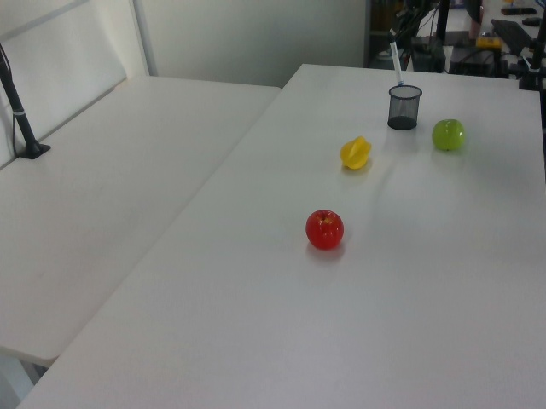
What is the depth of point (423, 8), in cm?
125.7
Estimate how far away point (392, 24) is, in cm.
131.9
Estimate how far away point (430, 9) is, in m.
1.26
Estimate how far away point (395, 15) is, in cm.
127.9
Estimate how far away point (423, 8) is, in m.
1.26
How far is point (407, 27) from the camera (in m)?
1.35
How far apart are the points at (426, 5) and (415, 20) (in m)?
0.07
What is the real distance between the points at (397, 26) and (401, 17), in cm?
3.2
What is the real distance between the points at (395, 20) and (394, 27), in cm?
2.6
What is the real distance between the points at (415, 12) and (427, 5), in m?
0.04
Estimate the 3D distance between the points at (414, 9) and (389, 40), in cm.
11.1
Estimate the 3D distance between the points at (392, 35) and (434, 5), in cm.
13.2
